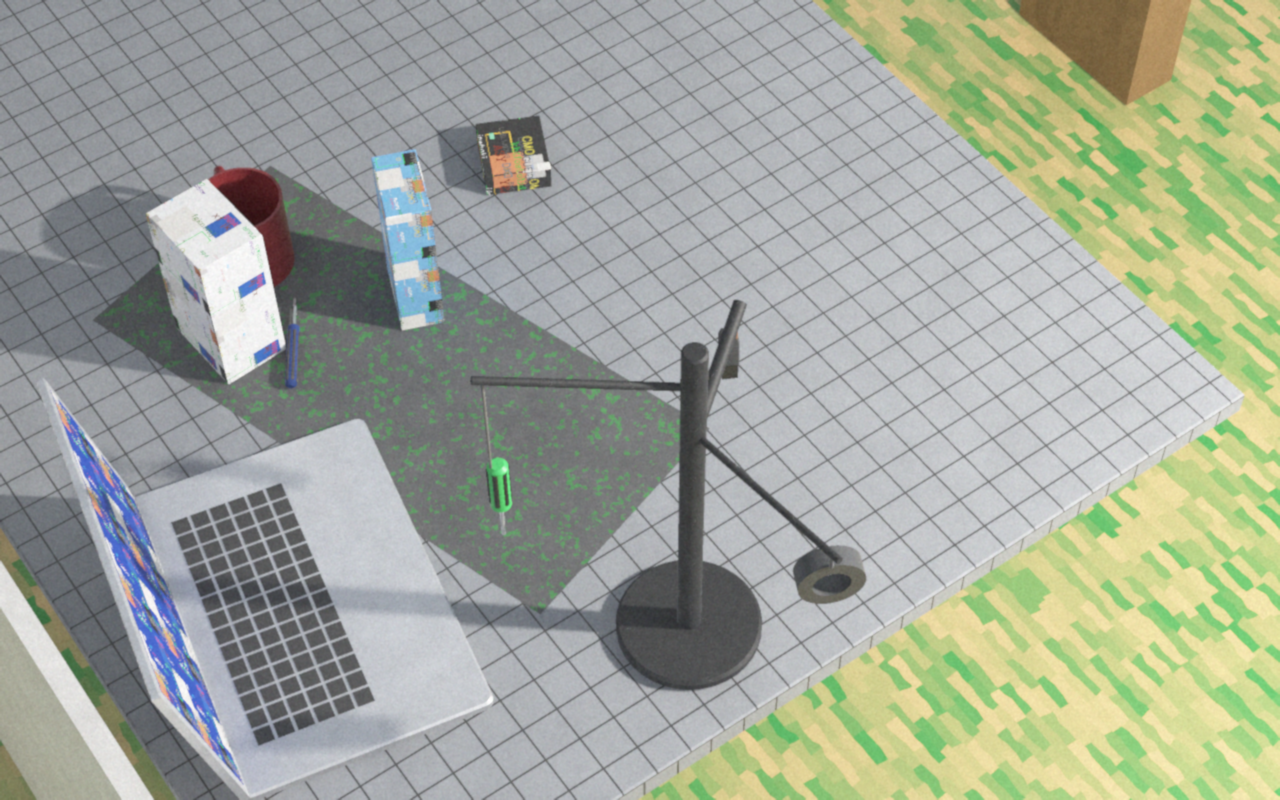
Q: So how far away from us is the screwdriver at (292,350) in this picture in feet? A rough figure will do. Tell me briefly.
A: Estimated at 7ft.
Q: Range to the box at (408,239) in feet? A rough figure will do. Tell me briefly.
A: Its depth is about 7ft.
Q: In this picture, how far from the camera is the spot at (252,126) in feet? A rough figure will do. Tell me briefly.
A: The depth is 8ft.
